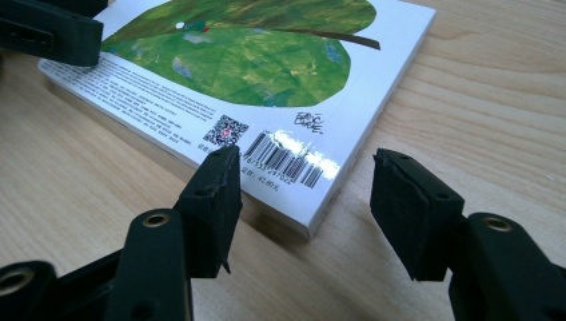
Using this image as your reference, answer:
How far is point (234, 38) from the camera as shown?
0.14 metres

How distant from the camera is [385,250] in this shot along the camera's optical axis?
10.6 centimetres

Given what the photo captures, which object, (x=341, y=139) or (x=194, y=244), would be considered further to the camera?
(x=341, y=139)

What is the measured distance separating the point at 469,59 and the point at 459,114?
0.120 ft

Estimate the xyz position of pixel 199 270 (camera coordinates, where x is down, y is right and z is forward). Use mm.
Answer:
(28, -21, 73)

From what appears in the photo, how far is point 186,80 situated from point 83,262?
0.09 meters

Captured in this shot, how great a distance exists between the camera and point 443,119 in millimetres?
131

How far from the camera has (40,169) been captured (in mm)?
139

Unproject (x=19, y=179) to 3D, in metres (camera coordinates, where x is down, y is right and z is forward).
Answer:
(0.009, -0.125, 0.137)

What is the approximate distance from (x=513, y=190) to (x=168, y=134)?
136 millimetres

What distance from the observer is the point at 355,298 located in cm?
10.0

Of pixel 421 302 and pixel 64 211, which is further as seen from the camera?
pixel 64 211

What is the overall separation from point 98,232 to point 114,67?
0.08m

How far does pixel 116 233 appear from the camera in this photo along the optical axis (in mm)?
119

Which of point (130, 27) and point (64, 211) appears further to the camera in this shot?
point (130, 27)

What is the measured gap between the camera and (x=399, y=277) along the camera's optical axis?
101 millimetres

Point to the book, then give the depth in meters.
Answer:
(267, 74), 0.123 meters

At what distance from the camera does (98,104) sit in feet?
0.44
